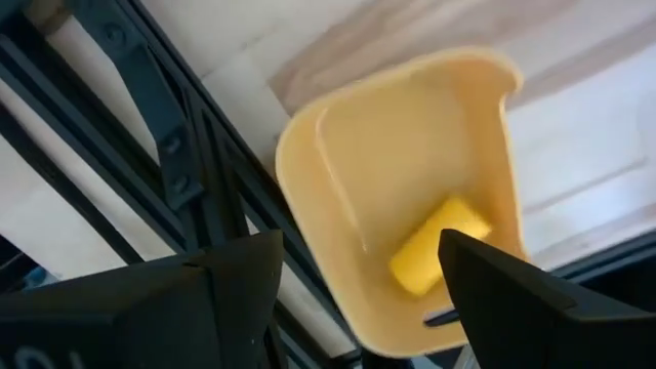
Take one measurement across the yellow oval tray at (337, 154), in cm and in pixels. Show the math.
Actual size ≈ 12.2 cm
Opposite edges: (313, 254), (514, 168)
Apparent size = √((514 − 313)² + (254 − 168)²) = 219 px
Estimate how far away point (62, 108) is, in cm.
18.1
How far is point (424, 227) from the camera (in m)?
0.207
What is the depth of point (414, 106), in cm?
19.2
